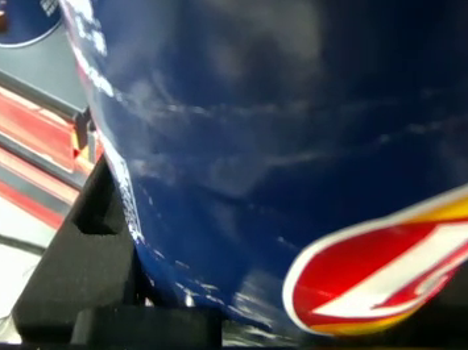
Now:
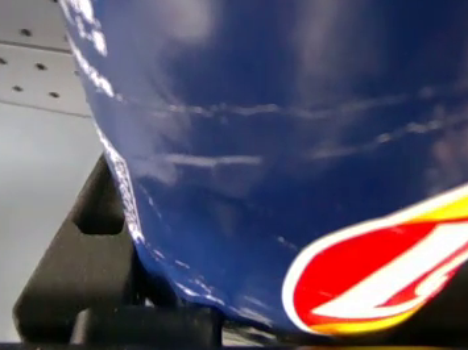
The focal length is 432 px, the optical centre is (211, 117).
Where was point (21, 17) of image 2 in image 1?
out of view
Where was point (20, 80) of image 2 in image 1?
out of view
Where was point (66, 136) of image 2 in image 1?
out of view
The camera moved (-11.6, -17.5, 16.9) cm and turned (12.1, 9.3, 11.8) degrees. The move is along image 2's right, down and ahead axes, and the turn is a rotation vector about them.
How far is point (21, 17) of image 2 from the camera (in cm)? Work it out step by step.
Match in image 1: out of view, so can't triangulate
Depth by eye ≈ 22.3 cm
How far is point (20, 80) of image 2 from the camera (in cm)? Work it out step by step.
Match in image 1: out of view, so can't triangulate
Depth by eye ≈ 26.6 cm
